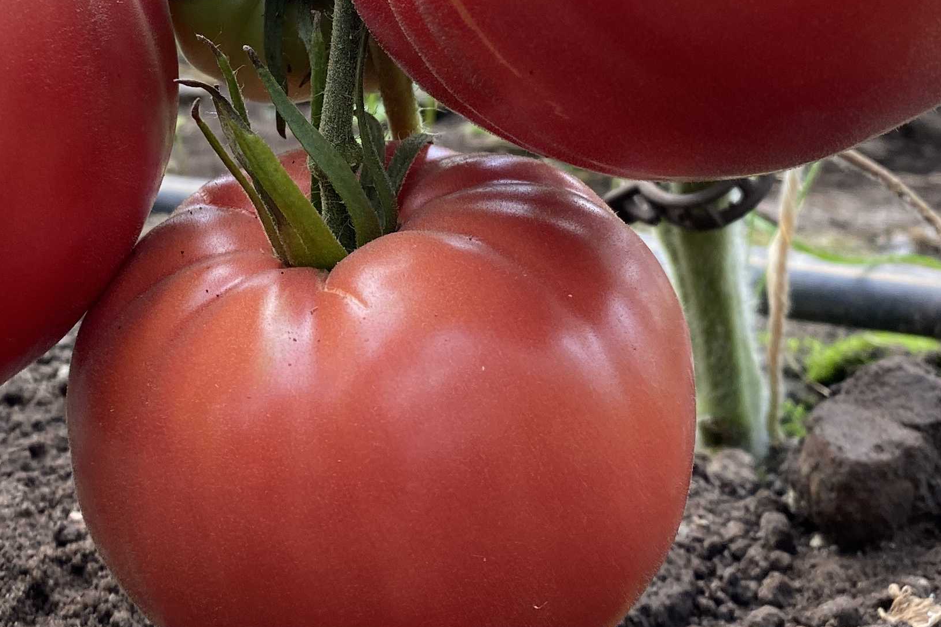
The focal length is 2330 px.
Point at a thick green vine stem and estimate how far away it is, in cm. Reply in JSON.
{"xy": [722, 335], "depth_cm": 60.0}
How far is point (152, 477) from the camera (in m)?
0.41
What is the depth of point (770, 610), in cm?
53.3
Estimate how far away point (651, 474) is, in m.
0.41
